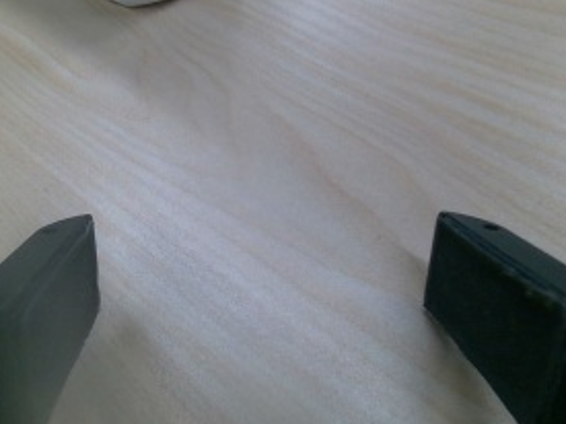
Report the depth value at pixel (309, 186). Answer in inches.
5in
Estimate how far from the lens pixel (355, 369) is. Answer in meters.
0.10m
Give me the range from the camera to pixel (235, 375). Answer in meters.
0.10m
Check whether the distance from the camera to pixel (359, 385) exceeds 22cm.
no
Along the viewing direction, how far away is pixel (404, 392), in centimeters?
10cm
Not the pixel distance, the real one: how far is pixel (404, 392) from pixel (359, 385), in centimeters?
1cm
